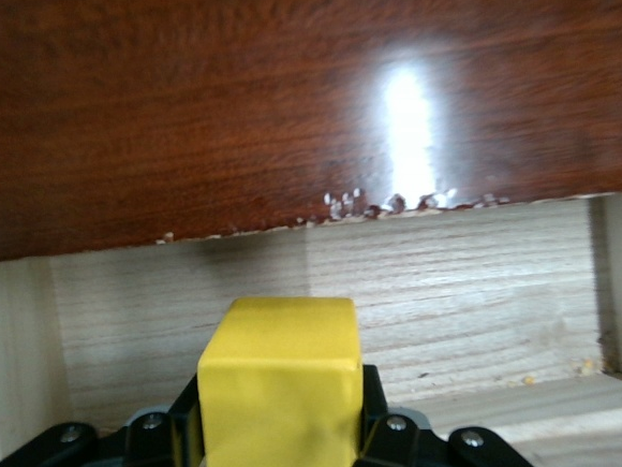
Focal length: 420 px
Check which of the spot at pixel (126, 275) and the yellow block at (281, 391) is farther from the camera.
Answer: The spot at pixel (126, 275).
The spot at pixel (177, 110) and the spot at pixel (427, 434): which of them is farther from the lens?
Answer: The spot at pixel (177, 110).
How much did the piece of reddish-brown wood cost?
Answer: I can't tell its price from the photo.
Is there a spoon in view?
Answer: No, there's no spoon.
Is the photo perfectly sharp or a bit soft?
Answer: A bit soft and blurry.
